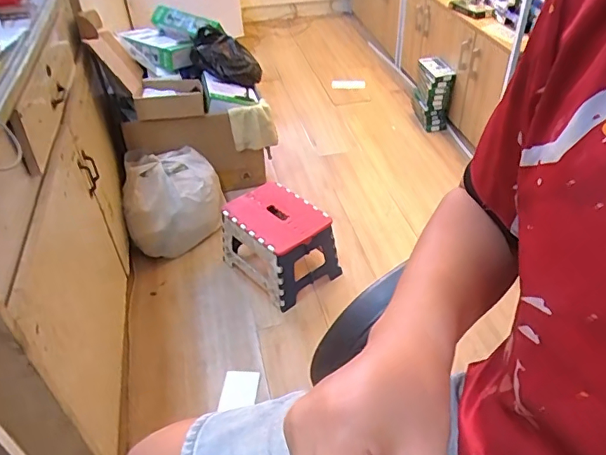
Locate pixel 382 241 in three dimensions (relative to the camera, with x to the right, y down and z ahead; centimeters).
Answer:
(25.9, 4.6, 157.4)

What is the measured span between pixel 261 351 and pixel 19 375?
63.8cm

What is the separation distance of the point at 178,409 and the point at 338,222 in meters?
0.740

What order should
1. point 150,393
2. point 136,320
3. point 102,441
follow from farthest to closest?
point 136,320
point 150,393
point 102,441

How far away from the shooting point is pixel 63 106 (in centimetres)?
114.6

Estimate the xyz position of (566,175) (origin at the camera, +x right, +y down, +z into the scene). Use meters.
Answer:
(0.143, -0.029, 0.259)

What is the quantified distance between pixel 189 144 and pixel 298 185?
1.364ft

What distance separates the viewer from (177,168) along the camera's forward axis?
1556 millimetres

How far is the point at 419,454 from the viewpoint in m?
0.242

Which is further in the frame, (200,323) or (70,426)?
(200,323)

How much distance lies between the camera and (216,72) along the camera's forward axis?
1.735 metres

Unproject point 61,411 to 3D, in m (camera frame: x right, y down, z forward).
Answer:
(-0.375, 0.286, 0.782)

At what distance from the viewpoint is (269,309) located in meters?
1.406

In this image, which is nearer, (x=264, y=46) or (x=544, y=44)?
(x=544, y=44)

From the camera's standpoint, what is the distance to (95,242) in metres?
1.379

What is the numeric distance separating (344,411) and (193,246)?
1.407 meters

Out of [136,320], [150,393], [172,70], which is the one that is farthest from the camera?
[172,70]

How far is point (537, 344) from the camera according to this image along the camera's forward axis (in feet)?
0.923

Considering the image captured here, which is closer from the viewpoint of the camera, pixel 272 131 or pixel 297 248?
pixel 297 248

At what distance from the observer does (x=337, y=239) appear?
1475 mm

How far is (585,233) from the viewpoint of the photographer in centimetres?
24.2

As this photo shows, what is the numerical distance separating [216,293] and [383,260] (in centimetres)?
52.2

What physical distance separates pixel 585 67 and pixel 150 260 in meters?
1.443
